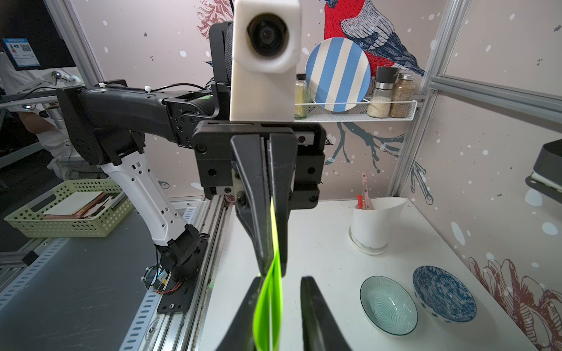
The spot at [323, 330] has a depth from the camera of 6.2 cm.
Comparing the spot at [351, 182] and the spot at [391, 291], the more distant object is the spot at [351, 182].
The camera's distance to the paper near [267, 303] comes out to 7.0 cm.
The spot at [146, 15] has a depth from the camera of 52.1 cm.
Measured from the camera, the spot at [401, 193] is 84.2 cm away.
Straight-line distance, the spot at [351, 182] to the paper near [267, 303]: 82.3 cm.
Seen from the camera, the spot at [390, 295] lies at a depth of 45.8 cm.
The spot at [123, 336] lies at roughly 42.6 cm from the camera.
